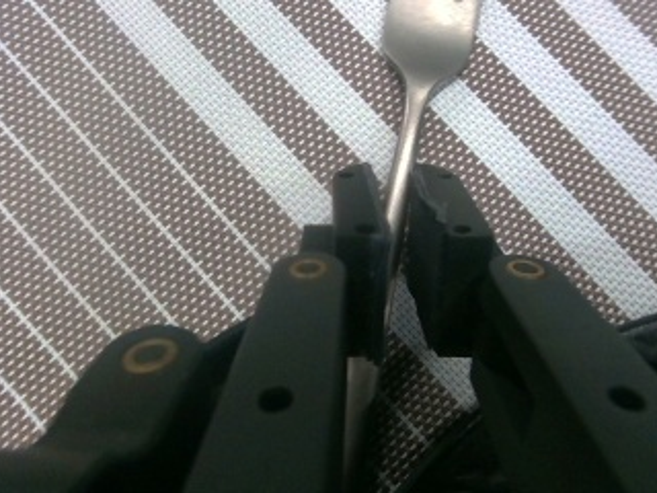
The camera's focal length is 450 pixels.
Query: What distance is point <208, 35> from the camera at in meters? Just the number.
Result: 0.115
Query: Find the distance between the thin silver metal fork at <426, 40> and the camera. [meters] Just the number.
Result: 0.110
Query: Find the distance between point <440, 218> and the camera. [meters] Just the number.
Result: 0.079
Query: How far is point <446, 50> from me, looking through this camera in meters? Just the number.
Result: 0.110
Query: Say the depth of point <506, 229>. [meters] Just the number.
Result: 0.107
Query: is the camera less than 0.06 meters away from point <497, 126>
Result: Nope
